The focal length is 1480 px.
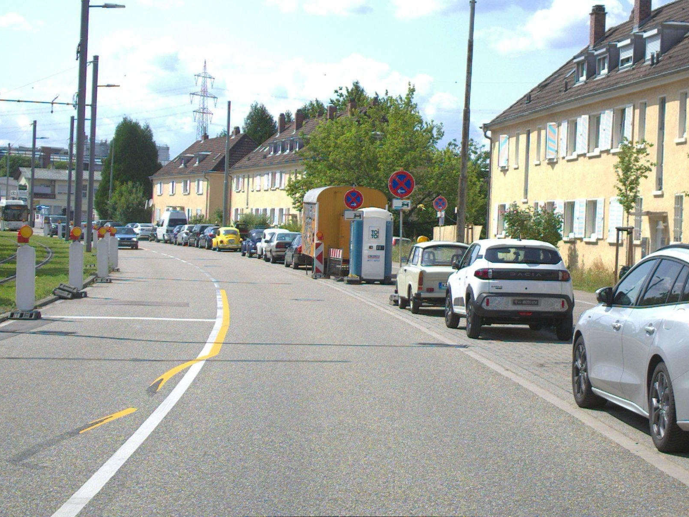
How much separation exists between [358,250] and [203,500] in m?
40.6

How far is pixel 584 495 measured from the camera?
28.7 feet

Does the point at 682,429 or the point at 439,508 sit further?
the point at 682,429

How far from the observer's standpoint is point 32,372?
50.8ft

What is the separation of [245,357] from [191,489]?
877 cm

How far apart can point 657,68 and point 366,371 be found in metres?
32.4

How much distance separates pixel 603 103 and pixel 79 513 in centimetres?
4449

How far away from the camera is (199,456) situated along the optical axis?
10.2 meters

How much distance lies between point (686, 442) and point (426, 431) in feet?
7.07

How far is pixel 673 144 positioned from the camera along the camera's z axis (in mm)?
43667

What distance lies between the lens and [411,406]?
1309 centimetres

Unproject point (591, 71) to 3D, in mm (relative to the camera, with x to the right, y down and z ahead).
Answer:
(9366, -7043, 55968)

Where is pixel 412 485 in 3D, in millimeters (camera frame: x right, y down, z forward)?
(415, 1377, 9027)

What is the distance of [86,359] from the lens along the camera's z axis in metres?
17.1

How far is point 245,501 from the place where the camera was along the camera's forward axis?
27.6 ft

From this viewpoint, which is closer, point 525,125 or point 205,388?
point 205,388

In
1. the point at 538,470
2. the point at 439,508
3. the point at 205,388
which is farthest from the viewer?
the point at 205,388

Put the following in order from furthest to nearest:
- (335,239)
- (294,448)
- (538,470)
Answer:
(335,239)
(294,448)
(538,470)

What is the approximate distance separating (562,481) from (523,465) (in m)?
0.57

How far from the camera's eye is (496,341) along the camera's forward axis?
20672 millimetres

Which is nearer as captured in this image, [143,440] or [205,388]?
[143,440]

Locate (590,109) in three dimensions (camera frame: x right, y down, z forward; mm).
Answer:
(8712, -5255, 52216)

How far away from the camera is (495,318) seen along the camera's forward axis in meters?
21.9
